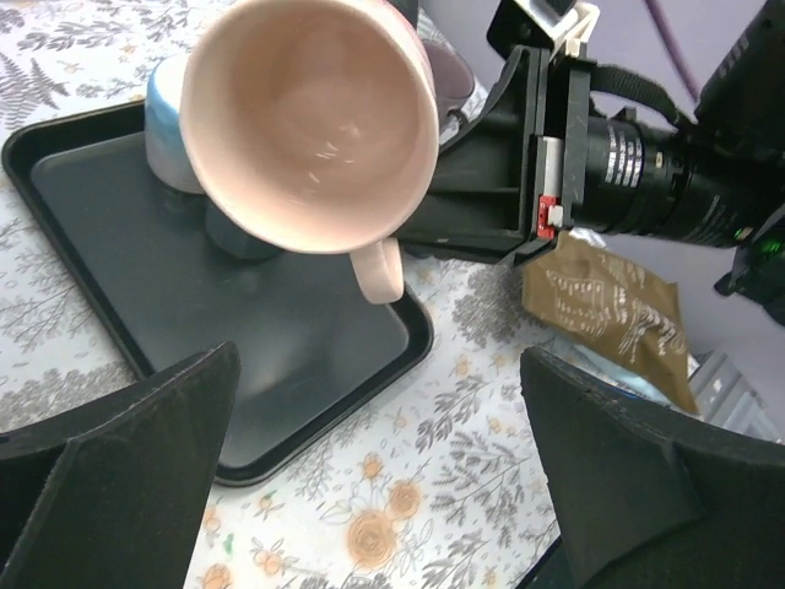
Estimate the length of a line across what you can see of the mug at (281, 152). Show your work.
Real size: about 8.7 cm
Edge pixels: (188, 152), (437, 152)
Apparent size = 437 - 188 = 249 px
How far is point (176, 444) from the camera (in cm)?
10.7
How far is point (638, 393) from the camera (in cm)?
55.7
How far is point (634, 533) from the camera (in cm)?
8.3
